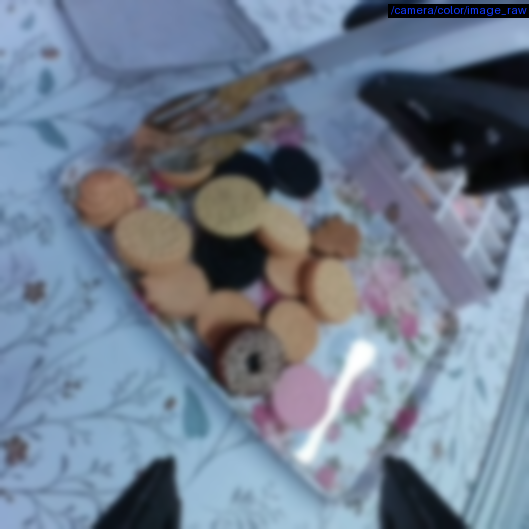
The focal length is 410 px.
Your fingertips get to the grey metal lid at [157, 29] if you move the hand 0.114 metres to the left, 0.155 metres up and 0.326 metres forward.
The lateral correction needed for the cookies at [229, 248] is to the left.
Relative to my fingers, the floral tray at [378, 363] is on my right.
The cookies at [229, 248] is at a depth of 0.258 metres.
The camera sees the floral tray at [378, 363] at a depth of 0.303 metres.
